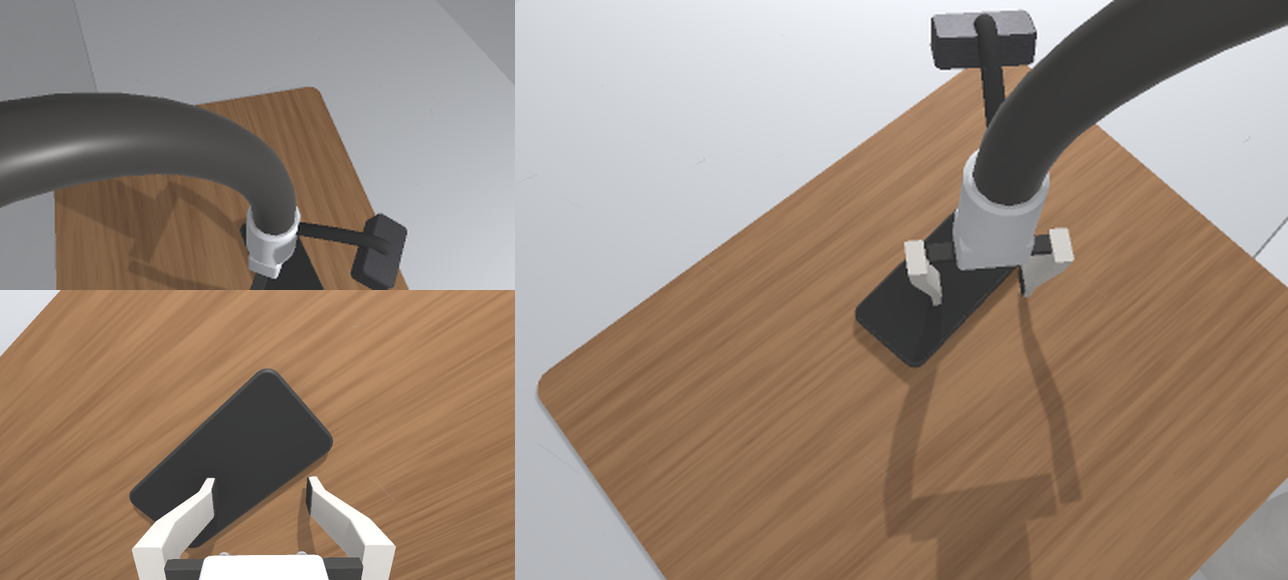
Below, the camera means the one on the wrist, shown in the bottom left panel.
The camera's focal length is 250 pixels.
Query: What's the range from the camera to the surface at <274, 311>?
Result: Approx. 14.7 cm.
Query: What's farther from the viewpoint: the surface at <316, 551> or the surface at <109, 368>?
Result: The surface at <316, 551>.
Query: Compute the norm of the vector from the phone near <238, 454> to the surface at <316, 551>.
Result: Approx. 11.3 cm.
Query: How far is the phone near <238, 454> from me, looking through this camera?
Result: Approx. 17.2 cm.
